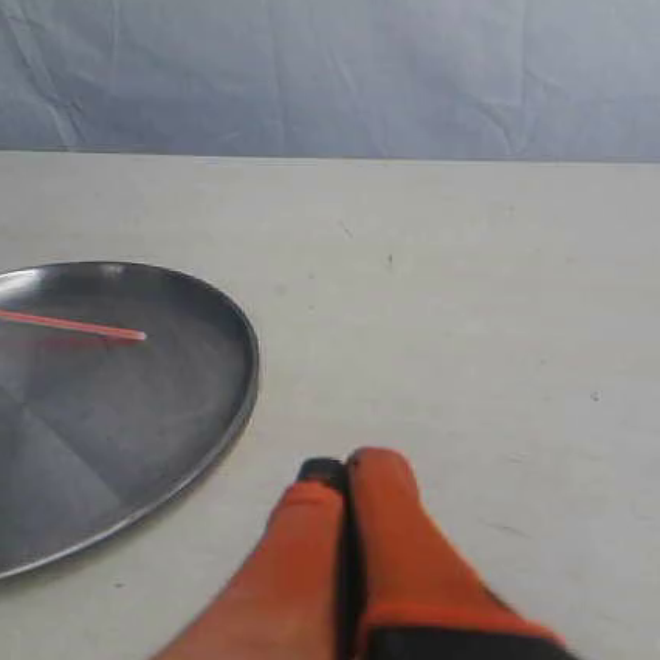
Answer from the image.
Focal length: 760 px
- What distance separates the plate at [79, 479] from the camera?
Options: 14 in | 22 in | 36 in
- 14 in
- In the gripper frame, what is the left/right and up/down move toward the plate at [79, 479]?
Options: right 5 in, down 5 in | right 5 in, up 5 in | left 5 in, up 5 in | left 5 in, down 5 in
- left 5 in, down 5 in
